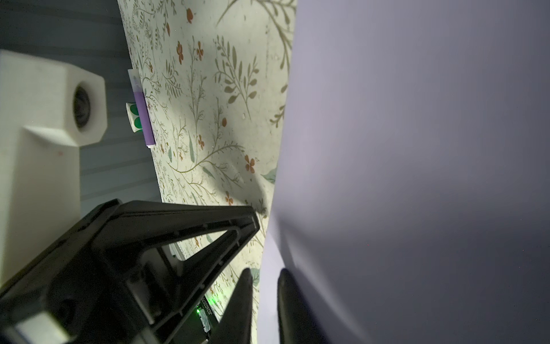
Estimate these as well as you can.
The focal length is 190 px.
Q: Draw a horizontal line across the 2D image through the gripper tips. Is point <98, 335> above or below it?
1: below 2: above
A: 1
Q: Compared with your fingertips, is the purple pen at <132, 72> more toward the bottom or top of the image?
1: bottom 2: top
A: 2
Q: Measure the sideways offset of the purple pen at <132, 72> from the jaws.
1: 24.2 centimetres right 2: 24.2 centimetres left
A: 2
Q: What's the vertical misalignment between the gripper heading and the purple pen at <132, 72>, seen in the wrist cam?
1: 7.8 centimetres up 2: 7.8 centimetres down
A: 1
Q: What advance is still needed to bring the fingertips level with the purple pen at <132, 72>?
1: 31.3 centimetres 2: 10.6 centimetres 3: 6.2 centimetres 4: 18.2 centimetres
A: 1
